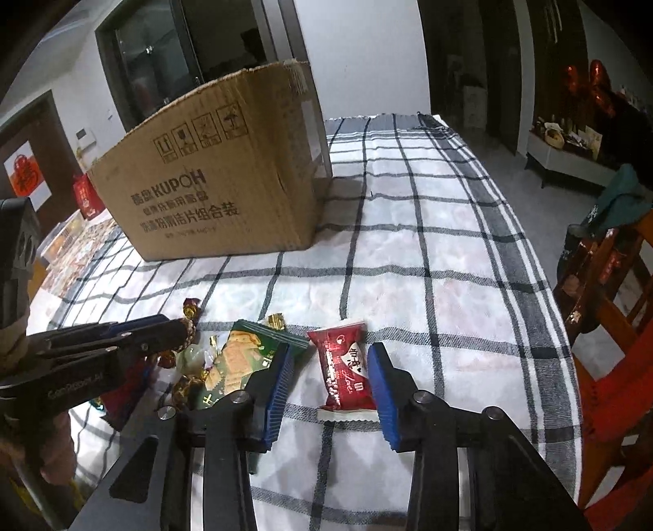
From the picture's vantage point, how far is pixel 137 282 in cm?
24.3

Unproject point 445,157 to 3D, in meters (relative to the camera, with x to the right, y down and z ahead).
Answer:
(0.162, -0.174, 0.296)

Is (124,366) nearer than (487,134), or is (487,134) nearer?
(124,366)

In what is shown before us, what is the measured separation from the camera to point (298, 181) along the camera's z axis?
175 mm

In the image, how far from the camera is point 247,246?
21.3 centimetres

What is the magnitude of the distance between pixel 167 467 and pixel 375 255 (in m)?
0.18

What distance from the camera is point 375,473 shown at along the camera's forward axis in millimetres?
96

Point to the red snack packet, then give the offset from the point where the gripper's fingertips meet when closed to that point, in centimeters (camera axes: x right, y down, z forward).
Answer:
(345, 370), offset (0.7, 0.8, -0.9)

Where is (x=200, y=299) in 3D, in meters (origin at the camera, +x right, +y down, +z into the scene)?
(-0.114, 0.016, 0.200)

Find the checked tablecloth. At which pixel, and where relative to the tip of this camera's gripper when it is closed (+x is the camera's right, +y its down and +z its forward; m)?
(429,253), offset (0.076, -0.058, 0.055)

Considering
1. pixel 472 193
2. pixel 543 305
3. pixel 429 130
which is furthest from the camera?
pixel 429 130

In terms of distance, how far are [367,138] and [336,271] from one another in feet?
1.06

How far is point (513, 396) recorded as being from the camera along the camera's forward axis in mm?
102

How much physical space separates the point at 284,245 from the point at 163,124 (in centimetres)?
14.1

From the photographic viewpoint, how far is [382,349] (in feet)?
0.36

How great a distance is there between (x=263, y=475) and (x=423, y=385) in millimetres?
101

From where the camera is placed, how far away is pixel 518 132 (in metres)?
1.60

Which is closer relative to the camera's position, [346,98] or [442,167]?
[442,167]

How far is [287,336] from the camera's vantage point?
149mm
